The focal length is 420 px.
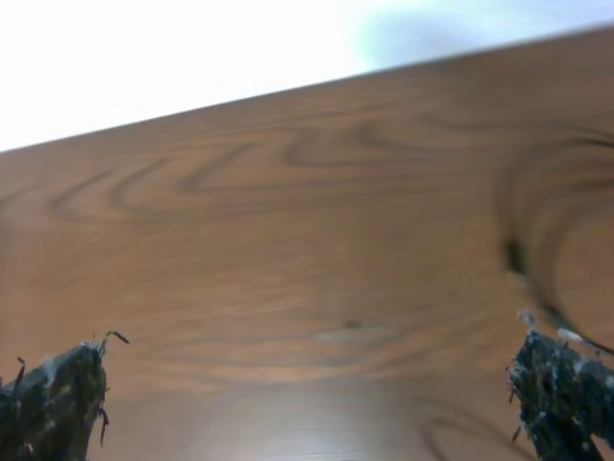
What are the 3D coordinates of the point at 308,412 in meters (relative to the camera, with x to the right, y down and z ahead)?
(0.002, 0.190, 0.433)

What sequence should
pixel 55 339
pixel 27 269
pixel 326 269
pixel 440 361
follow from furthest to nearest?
pixel 27 269 > pixel 55 339 > pixel 326 269 > pixel 440 361

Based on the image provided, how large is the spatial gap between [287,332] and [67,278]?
0.30m

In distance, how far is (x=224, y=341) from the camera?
1.539ft

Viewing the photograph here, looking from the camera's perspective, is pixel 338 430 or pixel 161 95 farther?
pixel 161 95

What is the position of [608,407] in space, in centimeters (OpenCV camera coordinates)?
(4.9, 2.9, 6.8)

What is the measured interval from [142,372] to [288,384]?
176mm

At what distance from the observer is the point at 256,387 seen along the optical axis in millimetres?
450

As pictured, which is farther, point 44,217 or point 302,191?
point 44,217

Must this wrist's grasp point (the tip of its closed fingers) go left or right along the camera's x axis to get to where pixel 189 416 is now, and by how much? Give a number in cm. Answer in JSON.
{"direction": "left", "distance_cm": 12.7}

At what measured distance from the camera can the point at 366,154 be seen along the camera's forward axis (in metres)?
0.49

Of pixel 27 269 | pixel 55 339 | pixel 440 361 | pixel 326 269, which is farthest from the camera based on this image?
pixel 27 269

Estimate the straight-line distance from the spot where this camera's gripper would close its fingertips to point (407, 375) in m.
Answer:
0.36

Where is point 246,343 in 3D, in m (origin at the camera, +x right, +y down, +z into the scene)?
(-0.068, 0.127, 0.464)

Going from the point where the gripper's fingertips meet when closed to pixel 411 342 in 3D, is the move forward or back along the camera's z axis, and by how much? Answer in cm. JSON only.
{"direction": "forward", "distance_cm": 33.5}

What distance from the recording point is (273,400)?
44.3 cm

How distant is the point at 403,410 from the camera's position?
416 mm

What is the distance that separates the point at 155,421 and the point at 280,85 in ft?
1.40

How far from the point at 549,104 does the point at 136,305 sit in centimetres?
53.0

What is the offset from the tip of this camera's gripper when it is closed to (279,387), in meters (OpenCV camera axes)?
(-0.027, 0.134, 0.351)

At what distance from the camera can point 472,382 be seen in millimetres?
410

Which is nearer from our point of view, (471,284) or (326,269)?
(471,284)

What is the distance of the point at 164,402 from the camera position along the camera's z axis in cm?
46.6

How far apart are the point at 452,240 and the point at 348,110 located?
7.76 inches

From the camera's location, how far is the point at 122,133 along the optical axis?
0.57 meters

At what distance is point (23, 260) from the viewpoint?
55.0cm

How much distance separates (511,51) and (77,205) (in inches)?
22.81
